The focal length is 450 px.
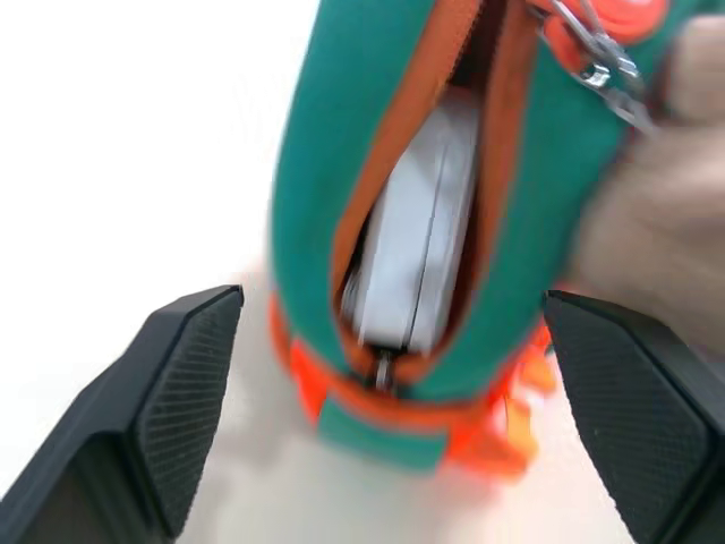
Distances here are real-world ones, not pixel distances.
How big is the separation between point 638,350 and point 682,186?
0.093ft

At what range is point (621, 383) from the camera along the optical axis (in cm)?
7.2

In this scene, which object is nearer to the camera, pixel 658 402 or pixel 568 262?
pixel 658 402

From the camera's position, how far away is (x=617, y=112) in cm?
7.8

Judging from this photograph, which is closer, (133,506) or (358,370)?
(133,506)

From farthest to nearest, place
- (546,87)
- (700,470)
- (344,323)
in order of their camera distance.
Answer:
(344,323) → (546,87) → (700,470)

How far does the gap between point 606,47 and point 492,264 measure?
44 millimetres

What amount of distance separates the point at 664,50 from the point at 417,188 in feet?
0.17

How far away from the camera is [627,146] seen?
8.0 centimetres

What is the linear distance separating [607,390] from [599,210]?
1.31 inches

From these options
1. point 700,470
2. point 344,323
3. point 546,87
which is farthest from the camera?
point 344,323

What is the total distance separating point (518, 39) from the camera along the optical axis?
3.14 inches

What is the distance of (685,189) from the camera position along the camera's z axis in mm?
72

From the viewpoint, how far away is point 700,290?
0.07 m

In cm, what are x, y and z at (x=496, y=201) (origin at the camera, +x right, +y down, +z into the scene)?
(2.7, -1.5, 9.1)

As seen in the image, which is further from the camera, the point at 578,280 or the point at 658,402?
the point at 578,280

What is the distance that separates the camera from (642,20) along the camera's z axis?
0.08 meters

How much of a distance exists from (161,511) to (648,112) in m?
0.10

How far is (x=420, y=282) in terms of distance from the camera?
107 mm

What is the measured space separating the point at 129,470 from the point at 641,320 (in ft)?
0.27

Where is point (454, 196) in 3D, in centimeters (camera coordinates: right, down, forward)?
(2.1, -1.8, 10.2)

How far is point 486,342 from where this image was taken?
0.10 metres

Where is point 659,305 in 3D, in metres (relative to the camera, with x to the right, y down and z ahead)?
(0.054, 0.006, 0.081)
